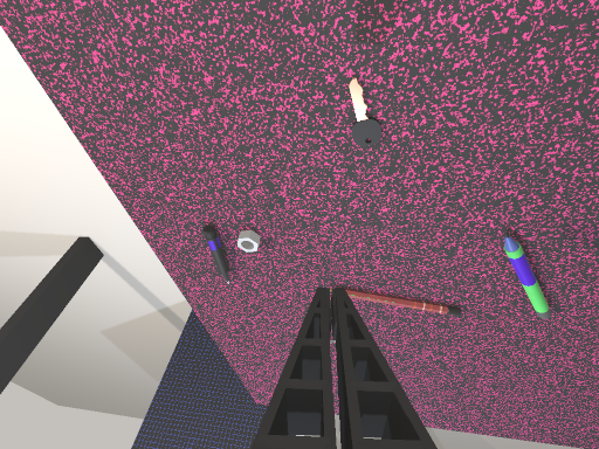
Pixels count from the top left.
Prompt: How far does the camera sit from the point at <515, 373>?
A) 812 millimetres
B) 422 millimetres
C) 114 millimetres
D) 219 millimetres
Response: B) 422 millimetres

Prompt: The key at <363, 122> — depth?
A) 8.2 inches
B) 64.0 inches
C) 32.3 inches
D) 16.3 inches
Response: A) 8.2 inches

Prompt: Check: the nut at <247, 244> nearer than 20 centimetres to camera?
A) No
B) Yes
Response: A) No

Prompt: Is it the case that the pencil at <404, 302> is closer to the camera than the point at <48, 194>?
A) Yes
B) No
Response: A) Yes

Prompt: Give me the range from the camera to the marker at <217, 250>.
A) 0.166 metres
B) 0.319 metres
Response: B) 0.319 metres

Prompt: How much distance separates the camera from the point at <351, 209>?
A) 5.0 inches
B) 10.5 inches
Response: B) 10.5 inches

